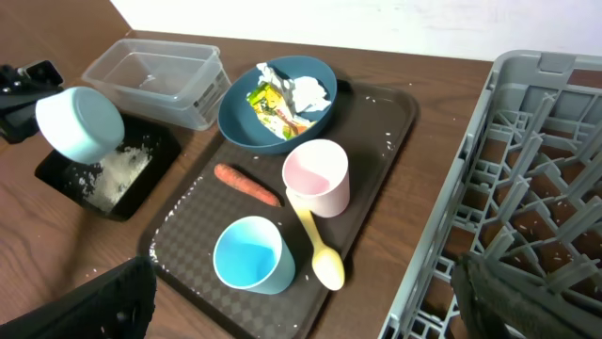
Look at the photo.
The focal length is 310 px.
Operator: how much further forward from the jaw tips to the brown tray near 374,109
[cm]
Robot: 40.4 centimeters
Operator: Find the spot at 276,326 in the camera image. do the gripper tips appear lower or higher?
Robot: higher
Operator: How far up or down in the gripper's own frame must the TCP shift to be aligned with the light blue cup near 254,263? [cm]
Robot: down 18.3 centimeters
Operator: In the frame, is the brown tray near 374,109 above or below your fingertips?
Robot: above
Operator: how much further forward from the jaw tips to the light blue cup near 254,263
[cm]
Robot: 21.2 centimeters
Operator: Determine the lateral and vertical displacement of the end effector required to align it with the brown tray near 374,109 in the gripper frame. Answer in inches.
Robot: right 4.6 inches, down 1.8 inches
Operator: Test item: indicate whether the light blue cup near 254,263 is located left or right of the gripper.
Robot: left
